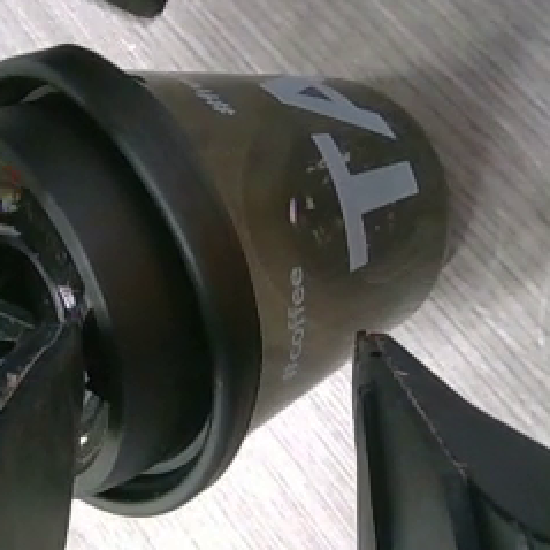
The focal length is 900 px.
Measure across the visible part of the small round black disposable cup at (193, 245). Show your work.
Actual size ≈ 7.9 cm
Edges: (31, 55), (312, 384)
Size in pixels = √((312 - 31)² + (384 - 55)²) = 433 px
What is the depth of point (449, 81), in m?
0.218
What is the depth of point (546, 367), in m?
0.216
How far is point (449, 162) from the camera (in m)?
0.221
